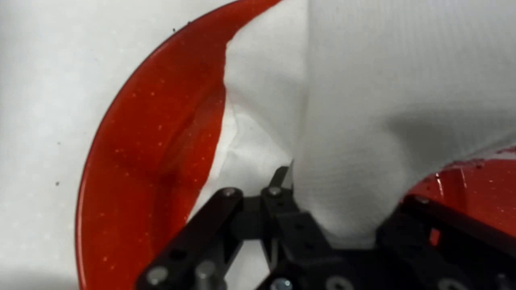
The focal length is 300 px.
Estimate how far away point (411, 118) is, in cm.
9.1
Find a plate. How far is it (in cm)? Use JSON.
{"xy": [133, 161], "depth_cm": 16.1}
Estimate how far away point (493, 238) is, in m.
0.097
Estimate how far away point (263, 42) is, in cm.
13.5
